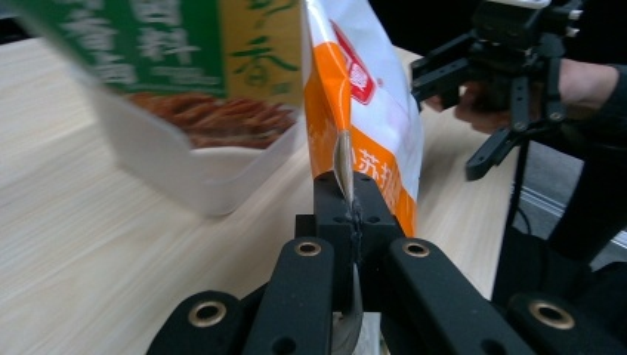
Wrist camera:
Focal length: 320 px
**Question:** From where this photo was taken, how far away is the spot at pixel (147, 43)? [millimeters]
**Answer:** 177

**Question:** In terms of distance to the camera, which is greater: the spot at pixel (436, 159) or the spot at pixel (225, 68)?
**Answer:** spot at pixel (436, 159)

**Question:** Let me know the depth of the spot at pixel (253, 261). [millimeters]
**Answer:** 244

